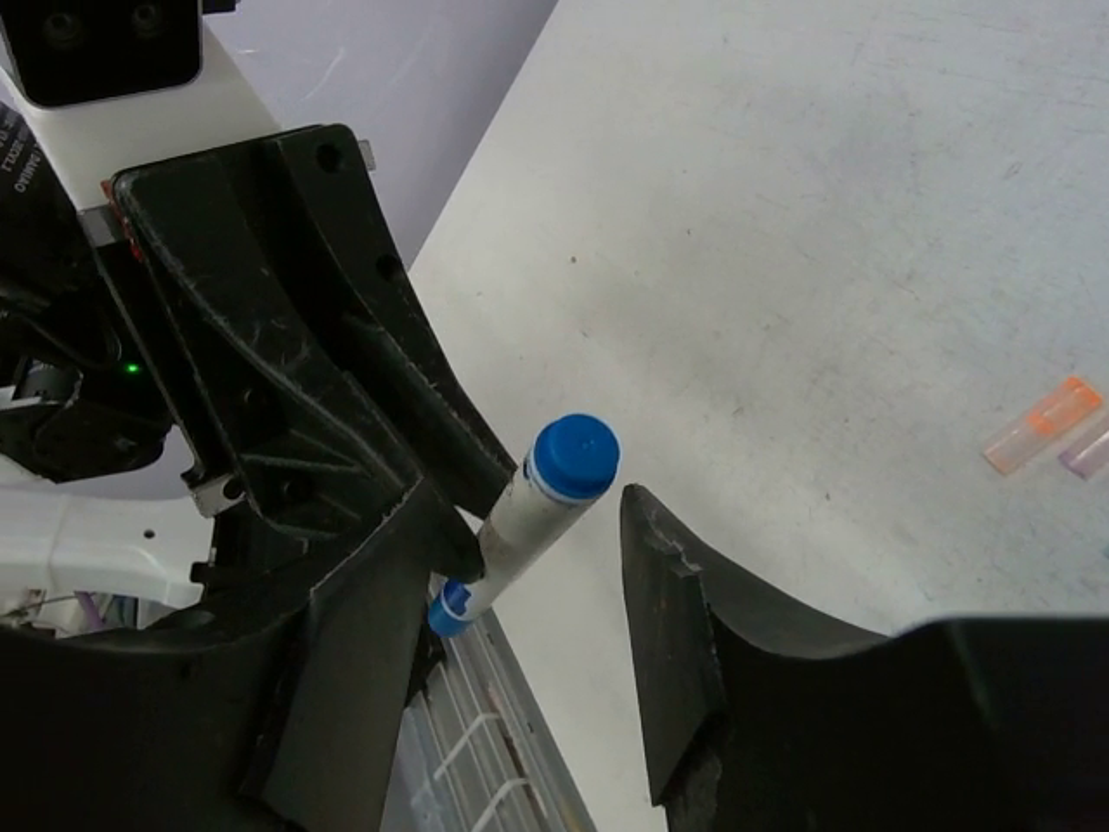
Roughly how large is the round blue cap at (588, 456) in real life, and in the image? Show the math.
Real size ≈ 1.4 cm
Edges: (534, 456), (619, 456)
Size in the image = 619 - 534 = 85 px
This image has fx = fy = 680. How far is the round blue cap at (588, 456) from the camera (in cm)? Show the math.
Depth = focal length × real size / size in the image = 680 × 1.4 / 85 = 11.2 cm
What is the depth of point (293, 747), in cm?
7.2
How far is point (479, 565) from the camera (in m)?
0.15
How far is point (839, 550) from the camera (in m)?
0.28
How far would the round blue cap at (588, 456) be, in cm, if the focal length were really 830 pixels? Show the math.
Depth = focal length × real size / size in the image = 830 × 1.4 / 85 = 13.7 cm
